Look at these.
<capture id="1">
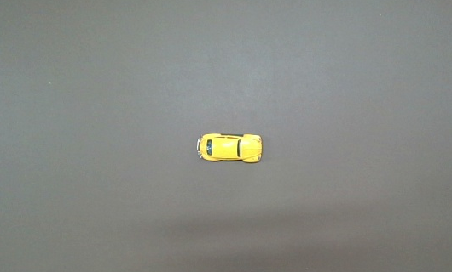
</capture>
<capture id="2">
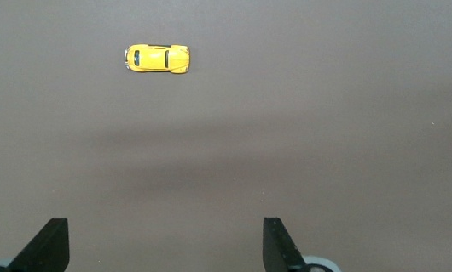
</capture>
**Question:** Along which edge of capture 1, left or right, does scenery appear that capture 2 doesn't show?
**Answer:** left

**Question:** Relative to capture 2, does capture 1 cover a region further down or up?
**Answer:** up

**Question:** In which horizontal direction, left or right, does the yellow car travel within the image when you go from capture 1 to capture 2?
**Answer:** left

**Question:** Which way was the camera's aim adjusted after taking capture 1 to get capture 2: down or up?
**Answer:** down

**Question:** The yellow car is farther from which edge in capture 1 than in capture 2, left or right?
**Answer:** left

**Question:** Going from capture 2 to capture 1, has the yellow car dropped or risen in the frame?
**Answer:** dropped

